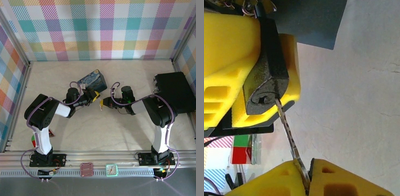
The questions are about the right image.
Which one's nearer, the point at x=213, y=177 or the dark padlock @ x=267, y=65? Looks like the dark padlock @ x=267, y=65.
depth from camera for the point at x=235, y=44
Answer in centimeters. Maybe 7.7 centimeters.
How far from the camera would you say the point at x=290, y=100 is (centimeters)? Estimated at 10.9 centimeters.
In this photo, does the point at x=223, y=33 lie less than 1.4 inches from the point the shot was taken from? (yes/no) No.
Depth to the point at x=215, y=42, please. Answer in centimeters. It's 7.7 centimeters away.
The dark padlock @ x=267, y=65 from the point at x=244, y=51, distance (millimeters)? 11 millimeters
